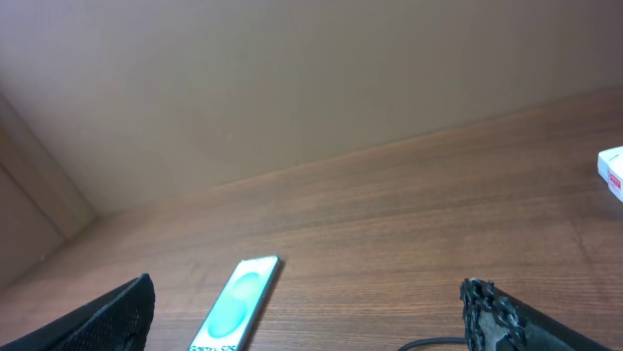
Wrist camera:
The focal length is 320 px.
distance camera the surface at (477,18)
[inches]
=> 19.2
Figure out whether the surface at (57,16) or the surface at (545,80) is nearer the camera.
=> surface at (545,80)
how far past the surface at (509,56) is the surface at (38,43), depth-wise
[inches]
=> 8.1
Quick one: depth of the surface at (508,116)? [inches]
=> 20.8
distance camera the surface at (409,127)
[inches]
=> 23.6
